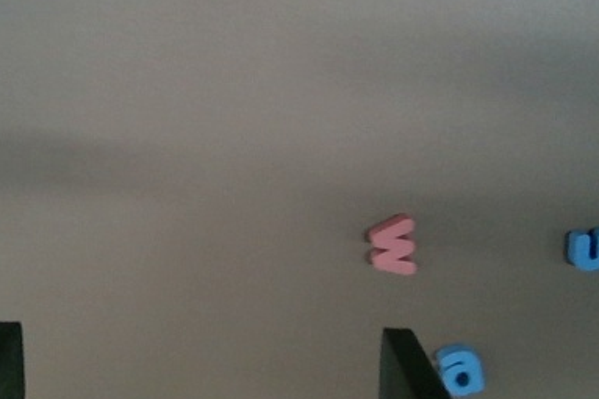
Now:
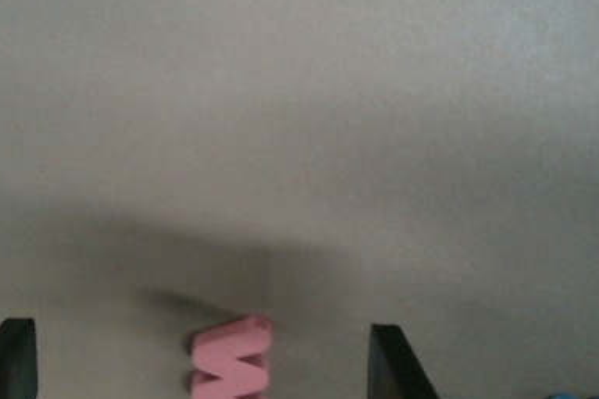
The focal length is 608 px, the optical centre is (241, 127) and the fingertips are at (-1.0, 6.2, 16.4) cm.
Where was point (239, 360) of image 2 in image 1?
[398, 238]
